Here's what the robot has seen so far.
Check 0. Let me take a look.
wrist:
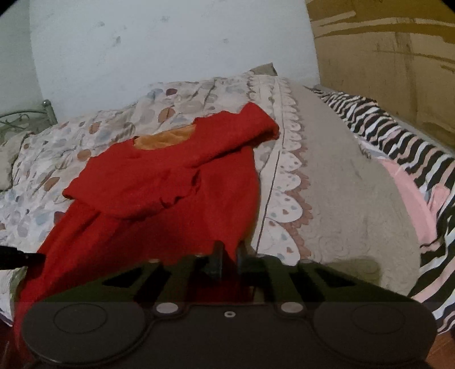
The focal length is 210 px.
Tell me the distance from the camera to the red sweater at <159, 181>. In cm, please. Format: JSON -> {"result_cm": 27.4}
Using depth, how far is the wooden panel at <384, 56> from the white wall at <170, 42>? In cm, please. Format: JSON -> {"result_cm": 132.5}
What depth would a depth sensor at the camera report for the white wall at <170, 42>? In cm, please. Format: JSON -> {"result_cm": 117.2}
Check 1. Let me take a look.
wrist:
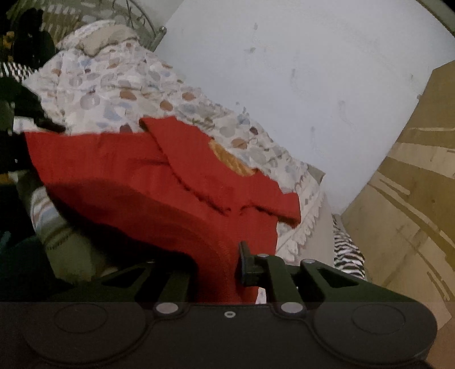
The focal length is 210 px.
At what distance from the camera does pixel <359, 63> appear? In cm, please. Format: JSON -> {"result_cm": 122.9}
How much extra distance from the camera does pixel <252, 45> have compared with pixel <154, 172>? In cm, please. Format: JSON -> {"result_cm": 109.1}
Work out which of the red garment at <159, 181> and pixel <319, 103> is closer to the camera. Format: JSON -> {"result": "red garment at <159, 181>"}
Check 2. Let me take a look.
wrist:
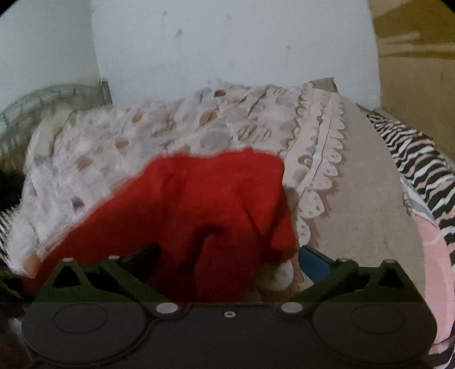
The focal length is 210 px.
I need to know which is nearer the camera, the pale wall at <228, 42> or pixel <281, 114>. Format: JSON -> {"result": "pixel <281, 114>"}
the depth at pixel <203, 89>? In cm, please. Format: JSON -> {"result_cm": 70.5}
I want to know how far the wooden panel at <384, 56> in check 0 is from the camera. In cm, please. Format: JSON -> {"result_cm": 52.1}
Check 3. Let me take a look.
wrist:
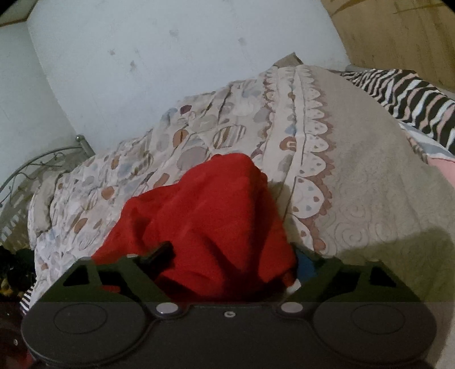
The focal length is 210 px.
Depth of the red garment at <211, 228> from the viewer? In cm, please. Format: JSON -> {"result_cm": 11.7}
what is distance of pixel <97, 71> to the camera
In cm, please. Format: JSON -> {"result_cm": 130.7}
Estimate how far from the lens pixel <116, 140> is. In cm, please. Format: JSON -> {"result_cm": 169.4}
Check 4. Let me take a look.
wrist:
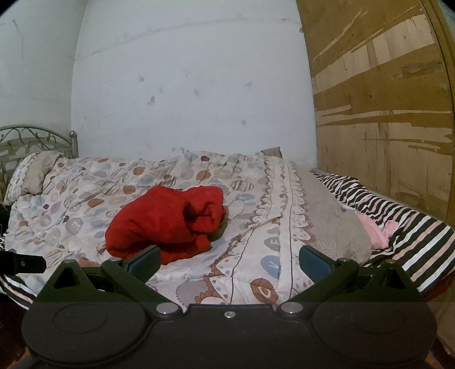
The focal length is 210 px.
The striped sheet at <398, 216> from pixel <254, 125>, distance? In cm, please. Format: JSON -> {"result_cm": 144.6}
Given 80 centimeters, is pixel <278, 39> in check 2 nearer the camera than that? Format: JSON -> {"result": false}
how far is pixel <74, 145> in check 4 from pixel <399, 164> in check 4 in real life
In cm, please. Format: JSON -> {"result_cm": 255.4}
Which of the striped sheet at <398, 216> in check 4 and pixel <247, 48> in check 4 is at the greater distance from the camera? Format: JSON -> {"result": "pixel <247, 48> in check 4"}
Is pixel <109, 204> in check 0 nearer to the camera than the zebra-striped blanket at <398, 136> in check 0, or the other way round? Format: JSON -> {"result": "pixel <109, 204> in check 0"}
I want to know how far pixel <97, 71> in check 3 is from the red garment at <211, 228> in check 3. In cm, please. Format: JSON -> {"result_cm": 194.7}
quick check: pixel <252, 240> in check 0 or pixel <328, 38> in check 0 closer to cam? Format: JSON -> {"result": "pixel <252, 240> in check 0"}
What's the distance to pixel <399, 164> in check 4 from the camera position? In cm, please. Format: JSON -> {"result_cm": 67.5}
